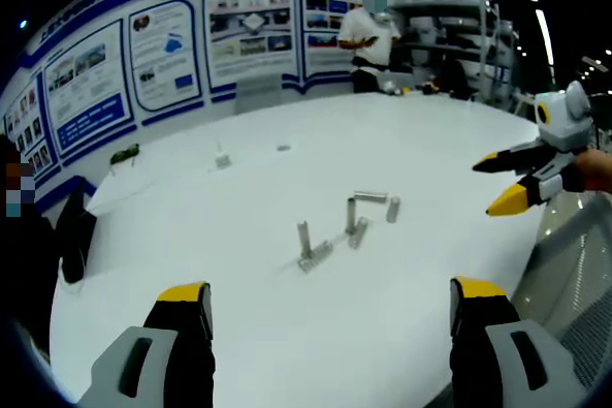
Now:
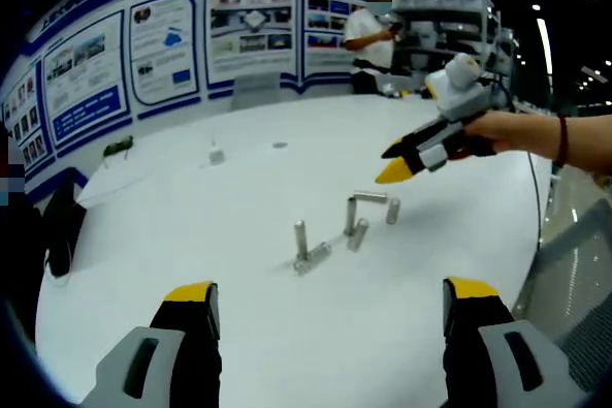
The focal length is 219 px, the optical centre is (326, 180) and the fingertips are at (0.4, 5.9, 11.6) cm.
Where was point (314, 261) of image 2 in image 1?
[318, 259]
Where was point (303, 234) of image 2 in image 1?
[306, 234]
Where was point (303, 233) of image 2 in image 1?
[306, 233]
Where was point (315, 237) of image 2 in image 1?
[318, 236]
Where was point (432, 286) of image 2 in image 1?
[433, 281]
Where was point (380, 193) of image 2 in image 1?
[379, 193]
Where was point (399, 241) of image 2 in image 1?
[400, 238]
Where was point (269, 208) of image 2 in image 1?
[274, 209]
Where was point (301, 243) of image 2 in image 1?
[305, 242]
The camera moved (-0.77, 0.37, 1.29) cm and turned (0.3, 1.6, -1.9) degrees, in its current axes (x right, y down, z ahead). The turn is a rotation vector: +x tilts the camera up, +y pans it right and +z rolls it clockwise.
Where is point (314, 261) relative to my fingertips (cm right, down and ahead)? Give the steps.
In image 1: (318, 259)
Lens distortion: small
With the camera's turn undone = (318, 259) rotated by (-0.3, -1.6, 1.9) degrees = (309, 260)
Parallax in x = 309 - 314 = -5 px, too small to triangulate
Depth ~ 25.7 cm
Right of the camera ~ -1.4 cm
Down from the camera ~ 9.9 cm
Offset = (right, down, depth) - fingertips = (-1.4, 9.9, 25.7) - (0.4, 5.9, 11.6) = (-1.8, 4.0, 14.1) cm
Between the fingers? no
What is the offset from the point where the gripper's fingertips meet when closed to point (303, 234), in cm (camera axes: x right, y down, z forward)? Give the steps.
In image 1: (306, 234)
Lens distortion: small
With the camera's turn undone = (306, 234) rotated by (-0.3, -1.6, 1.9) degrees = (298, 235)
Parallax in x = 298 - 303 = -5 px, too small to triangulate
Depth ~ 23.8 cm
Right of the camera = (x - centre x) * depth / focal length = (303 - 326) * 23.8 / 219 = -2.5 cm
Down from the camera = (y - centre y) * depth / focal length = (234 - 180) * 23.8 / 219 = 5.9 cm
Offset = (right, down, depth) - fingertips = (-2.5, 5.9, 23.8) - (0.4, 5.9, 11.6) = (-2.9, 0.0, 12.2) cm
Between the fingers? no
